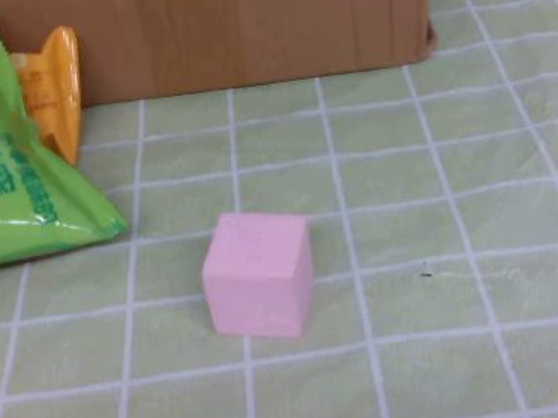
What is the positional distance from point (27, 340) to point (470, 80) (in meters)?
0.261

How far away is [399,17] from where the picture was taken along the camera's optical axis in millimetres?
477

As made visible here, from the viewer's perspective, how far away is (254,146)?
1.511 ft

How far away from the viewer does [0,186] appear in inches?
16.11

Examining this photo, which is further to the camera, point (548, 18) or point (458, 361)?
point (548, 18)

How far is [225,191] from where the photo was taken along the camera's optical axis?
1.434ft

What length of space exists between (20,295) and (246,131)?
0.470 ft

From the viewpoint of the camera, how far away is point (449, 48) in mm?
507

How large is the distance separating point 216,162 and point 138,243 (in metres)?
0.064

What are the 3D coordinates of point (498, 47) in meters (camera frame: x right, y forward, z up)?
(0.122, 0.504, 0.090)

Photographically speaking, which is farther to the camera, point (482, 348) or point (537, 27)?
point (537, 27)

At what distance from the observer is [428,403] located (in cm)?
33.7

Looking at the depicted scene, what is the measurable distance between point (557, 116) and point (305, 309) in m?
0.177

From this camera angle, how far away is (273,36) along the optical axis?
474 millimetres

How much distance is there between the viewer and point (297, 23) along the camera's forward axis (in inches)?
18.48

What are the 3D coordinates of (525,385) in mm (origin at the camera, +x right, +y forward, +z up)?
(92, 339, -66)

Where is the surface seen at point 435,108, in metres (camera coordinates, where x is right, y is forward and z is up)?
(0.081, 0.469, 0.052)

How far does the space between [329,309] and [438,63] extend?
0.603 ft

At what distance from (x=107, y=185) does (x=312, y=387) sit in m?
0.163

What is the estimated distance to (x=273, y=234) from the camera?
0.360 metres

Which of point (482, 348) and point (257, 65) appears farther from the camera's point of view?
point (257, 65)
